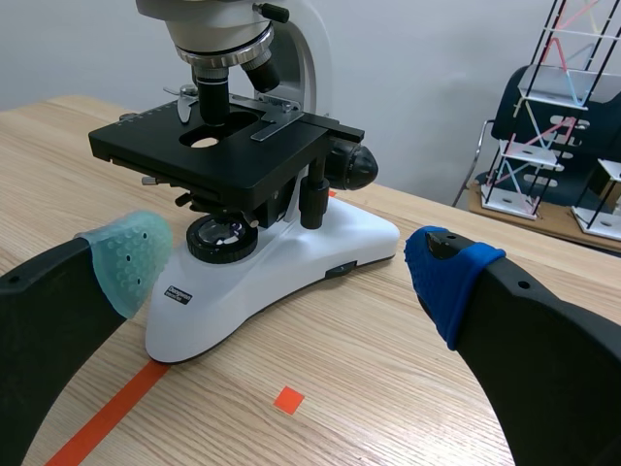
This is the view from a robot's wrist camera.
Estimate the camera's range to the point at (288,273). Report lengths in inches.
The camera is 14.7 inches from the point at (288,273).

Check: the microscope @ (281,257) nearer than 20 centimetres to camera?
Nope.

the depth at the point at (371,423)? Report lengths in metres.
Roughly 0.304 metres from the viewpoint.

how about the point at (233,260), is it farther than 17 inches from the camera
Nope.

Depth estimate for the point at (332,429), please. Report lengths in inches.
11.7 inches, roughly.

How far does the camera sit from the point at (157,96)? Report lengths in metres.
The point at (157,96) sits about 1.469 metres away.

